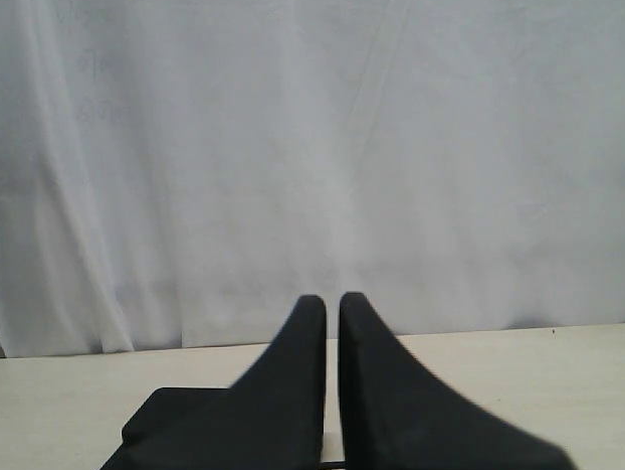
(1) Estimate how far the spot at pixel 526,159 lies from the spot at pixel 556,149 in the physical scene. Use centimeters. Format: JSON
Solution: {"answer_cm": 3.8}
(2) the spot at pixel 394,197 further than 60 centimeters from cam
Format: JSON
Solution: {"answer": true}
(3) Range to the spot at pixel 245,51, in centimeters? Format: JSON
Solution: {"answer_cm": 66.8}
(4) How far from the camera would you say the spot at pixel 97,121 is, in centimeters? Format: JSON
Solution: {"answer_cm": 74.0}
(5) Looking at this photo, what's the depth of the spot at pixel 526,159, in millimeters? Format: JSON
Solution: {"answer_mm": 663}
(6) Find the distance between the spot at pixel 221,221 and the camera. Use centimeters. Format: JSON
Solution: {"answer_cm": 76.1}
